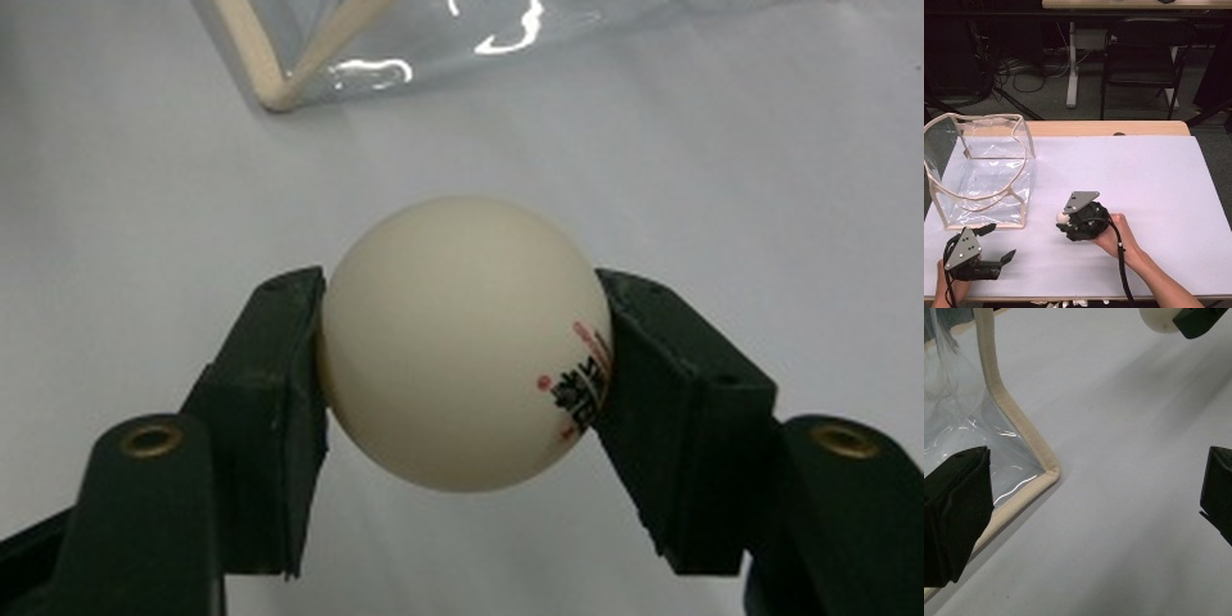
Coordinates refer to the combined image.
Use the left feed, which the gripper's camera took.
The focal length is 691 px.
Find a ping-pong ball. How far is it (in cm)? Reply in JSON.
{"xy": [460, 364], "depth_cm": 6.8}
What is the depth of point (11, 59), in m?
0.20
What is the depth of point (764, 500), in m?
0.07
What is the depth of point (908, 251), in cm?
21.8
